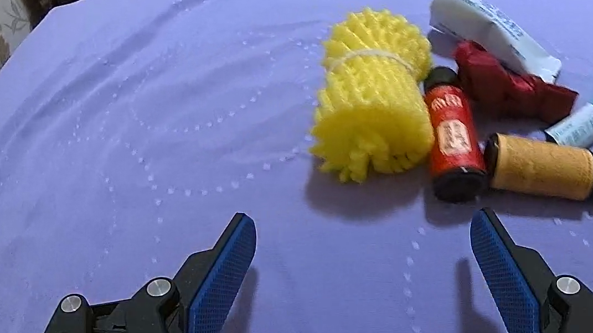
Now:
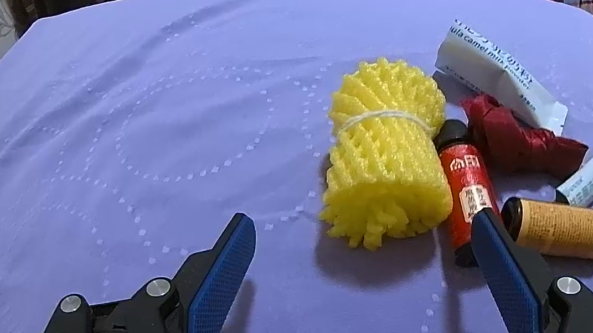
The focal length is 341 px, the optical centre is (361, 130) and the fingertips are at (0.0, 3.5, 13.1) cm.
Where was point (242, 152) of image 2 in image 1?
[245, 104]
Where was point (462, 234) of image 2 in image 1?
[439, 165]
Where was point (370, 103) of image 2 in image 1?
[353, 44]
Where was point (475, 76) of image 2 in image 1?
[466, 30]
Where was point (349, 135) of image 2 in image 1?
[334, 73]
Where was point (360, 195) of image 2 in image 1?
[341, 123]
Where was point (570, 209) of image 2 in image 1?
[551, 146]
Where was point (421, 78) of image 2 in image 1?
[404, 24]
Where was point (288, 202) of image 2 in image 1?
[286, 145]
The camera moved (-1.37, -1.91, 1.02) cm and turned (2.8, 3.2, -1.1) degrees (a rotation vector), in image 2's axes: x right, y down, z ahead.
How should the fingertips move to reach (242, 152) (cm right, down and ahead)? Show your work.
Same point in image 1: (245, 104)
Lens distortion: too large to triangulate
Depth ~ 17.2 cm
Right of the camera ~ -6.3 cm
Down from the camera ~ 1.2 cm
Offset = (right, down, depth) - fingertips = (-6.3, 1.2, 17.2) - (0.0, 3.5, 13.1) = (-6.3, -2.3, 4.1) cm
Would closing now pinch that exact spot? no
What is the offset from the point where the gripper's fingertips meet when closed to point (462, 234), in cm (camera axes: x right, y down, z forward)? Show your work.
Same point in image 1: (439, 165)
Lens distortion: too large to triangulate
Depth ~ 12.5 cm
Right of the camera ~ 3.9 cm
Down from the camera ~ 4.1 cm
Offset = (right, down, depth) - fingertips = (3.9, 4.1, 12.5) - (0.0, 3.5, 13.1) = (3.9, 0.6, -0.6) cm
Would closing now pinch that exact spot? maybe
